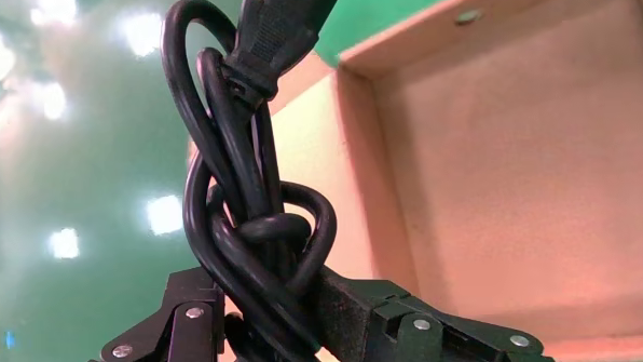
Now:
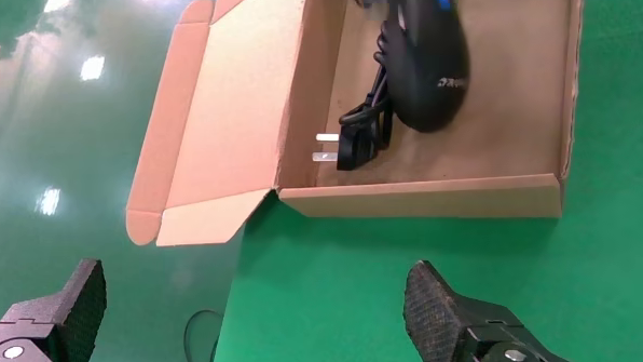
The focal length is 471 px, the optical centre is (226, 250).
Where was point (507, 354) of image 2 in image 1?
on the gripper
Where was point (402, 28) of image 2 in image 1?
moved
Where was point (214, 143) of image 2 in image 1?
hidden
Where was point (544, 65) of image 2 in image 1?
[624, 171]
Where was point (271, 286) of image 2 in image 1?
out of view
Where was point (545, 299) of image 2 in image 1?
out of view
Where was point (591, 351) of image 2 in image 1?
out of view
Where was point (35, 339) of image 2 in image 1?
on the gripper
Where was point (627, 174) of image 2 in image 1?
out of view
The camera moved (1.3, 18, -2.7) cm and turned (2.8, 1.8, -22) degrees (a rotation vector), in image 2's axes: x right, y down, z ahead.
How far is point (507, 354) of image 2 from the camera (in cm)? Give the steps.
In image 1: it moves with the camera, so can't triangulate
Estimated depth ≈ 10.4 cm
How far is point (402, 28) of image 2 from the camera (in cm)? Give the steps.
In image 1: it moved, so can't triangulate
Estimated depth ≈ 29.7 cm
